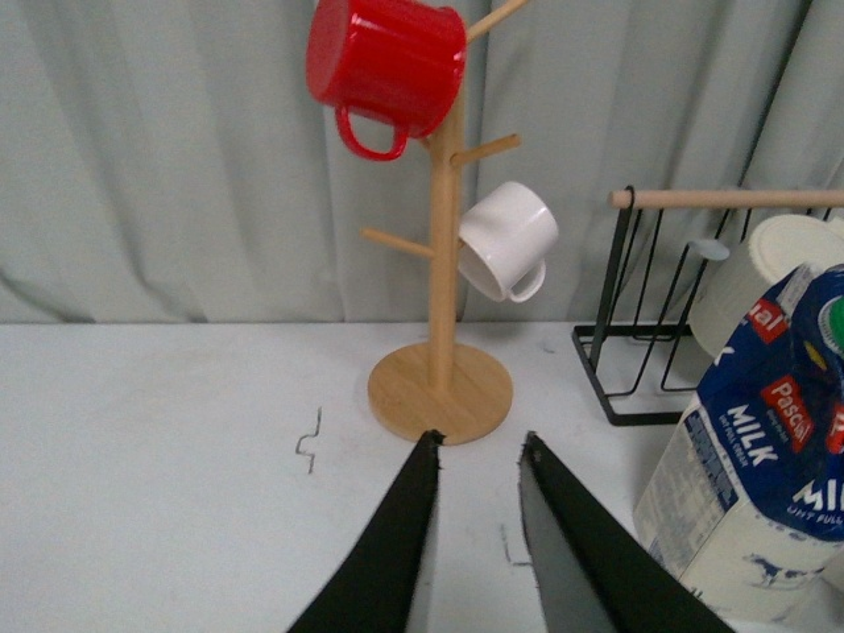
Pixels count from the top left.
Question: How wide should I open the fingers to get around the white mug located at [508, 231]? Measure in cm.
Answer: 8 cm wide.

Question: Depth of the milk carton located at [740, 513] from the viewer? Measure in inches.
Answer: Around 9 in.

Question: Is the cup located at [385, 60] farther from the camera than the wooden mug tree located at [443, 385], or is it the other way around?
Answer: I think the wooden mug tree.

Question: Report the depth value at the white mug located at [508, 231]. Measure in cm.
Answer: That's 37 cm.

